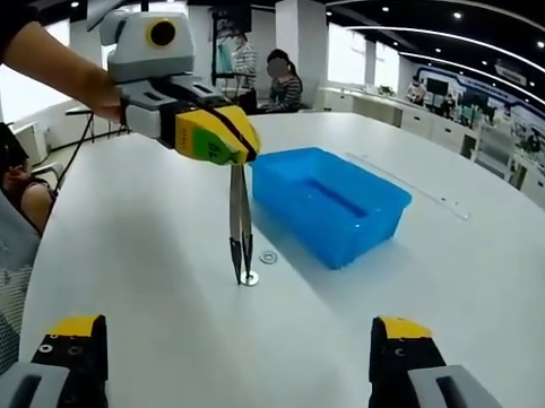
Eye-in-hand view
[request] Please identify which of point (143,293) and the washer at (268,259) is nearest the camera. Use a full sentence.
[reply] Comparing point (143,293) with the washer at (268,259), the nearer to the camera is point (143,293).
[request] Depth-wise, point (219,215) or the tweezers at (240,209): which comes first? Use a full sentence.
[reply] Measured from the camera, the closer of point (219,215) and the tweezers at (240,209) is the tweezers at (240,209).
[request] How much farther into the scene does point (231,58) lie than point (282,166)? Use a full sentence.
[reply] Behind point (282,166), at a greater camera distance, sits point (231,58), by 136.3 cm.
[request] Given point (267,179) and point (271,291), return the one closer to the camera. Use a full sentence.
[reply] Weighing point (267,179) against point (271,291) for camera distance, the nearer is point (271,291).
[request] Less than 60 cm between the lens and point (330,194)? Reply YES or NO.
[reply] YES
